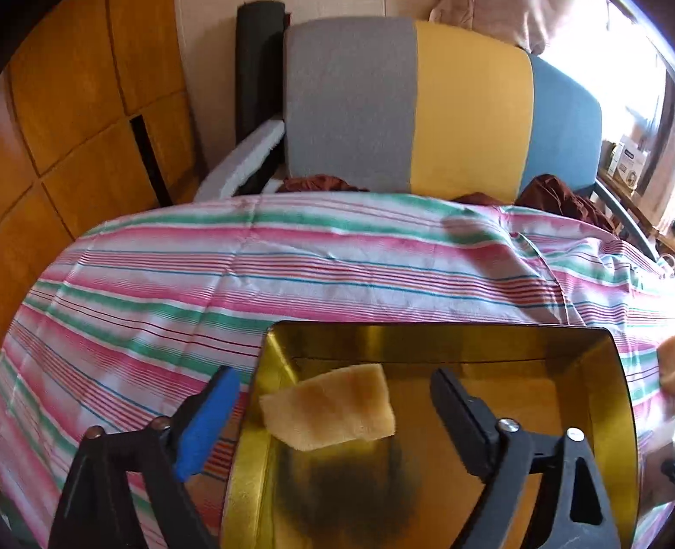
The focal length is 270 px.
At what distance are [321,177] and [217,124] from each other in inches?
28.41

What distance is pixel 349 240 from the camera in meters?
0.275

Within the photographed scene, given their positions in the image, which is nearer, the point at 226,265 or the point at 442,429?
the point at 442,429

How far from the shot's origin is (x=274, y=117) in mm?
720

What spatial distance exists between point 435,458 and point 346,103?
0.787 meters

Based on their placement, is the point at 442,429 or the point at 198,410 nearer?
the point at 198,410

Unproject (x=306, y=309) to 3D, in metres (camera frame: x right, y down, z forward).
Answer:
(-0.026, 0.029, 0.223)

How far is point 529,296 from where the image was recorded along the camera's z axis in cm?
21.1

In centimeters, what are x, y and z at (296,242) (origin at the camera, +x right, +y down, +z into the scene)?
(-4.3, -3.4, 27.6)

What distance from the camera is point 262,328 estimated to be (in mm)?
209

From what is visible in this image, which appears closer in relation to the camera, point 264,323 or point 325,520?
point 325,520

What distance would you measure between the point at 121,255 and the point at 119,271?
1.50 inches

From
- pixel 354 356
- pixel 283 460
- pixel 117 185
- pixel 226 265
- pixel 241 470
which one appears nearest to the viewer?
pixel 241 470

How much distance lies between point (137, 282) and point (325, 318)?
23.4 cm

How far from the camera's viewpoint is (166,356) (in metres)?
0.191

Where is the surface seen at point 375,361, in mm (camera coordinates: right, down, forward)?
(27, 63, 184)

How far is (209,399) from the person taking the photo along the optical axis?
0.261 ft

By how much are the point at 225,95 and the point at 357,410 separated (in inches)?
46.72

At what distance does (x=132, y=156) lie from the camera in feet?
2.004

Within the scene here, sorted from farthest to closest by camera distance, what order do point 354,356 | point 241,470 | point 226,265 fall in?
point 226,265, point 354,356, point 241,470

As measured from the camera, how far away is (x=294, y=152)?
2.448 ft

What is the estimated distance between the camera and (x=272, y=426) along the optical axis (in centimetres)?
11.0

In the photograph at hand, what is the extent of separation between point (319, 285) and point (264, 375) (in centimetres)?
11.3
